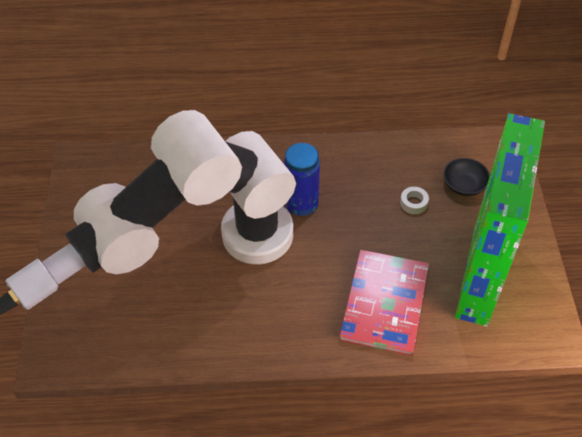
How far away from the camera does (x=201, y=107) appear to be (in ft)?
8.628

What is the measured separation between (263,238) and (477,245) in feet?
1.313

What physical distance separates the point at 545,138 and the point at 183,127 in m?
1.638

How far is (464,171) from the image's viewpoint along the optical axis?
62.17 inches

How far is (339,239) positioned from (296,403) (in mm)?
677

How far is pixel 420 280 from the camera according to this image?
56.07 inches

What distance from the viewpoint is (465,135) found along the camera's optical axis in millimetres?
1644

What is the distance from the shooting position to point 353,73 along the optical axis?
271.9cm

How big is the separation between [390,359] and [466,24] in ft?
6.008

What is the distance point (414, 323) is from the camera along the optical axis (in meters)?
1.373

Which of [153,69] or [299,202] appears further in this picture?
[153,69]

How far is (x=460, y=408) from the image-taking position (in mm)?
2005

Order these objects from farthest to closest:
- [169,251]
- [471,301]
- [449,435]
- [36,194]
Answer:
[36,194] > [449,435] > [169,251] > [471,301]

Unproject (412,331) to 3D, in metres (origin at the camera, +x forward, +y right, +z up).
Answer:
(1.363, 0.204, -0.191)

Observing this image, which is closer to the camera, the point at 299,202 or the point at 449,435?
the point at 299,202

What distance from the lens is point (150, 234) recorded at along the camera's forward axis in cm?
127.6

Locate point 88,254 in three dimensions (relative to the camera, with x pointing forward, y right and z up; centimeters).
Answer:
(125.5, -31.4, -5.6)
